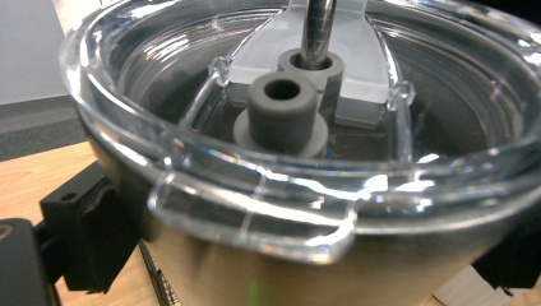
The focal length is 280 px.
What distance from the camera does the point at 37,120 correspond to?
143.5 cm

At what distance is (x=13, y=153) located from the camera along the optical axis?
124.2 cm

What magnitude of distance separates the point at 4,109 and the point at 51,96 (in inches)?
8.03

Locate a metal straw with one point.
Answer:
(319,24)

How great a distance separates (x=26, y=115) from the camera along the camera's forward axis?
57.09 inches

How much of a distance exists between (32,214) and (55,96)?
1531 mm

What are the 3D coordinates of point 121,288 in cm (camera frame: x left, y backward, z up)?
(14.6, -27.0, -13.3)

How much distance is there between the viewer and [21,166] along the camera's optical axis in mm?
372

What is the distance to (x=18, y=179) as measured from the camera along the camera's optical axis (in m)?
0.36

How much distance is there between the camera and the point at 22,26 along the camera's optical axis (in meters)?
1.26

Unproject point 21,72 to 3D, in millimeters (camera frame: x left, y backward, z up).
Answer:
(1228, -1353, 400)

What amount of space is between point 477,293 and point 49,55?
1835mm

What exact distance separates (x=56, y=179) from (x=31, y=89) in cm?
147.1

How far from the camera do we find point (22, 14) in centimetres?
123.6

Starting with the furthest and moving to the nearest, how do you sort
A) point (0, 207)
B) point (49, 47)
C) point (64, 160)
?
1. point (49, 47)
2. point (64, 160)
3. point (0, 207)

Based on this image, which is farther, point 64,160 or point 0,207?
point 64,160

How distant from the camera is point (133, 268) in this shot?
28.6 cm

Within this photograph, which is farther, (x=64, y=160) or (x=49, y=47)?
(x=49, y=47)
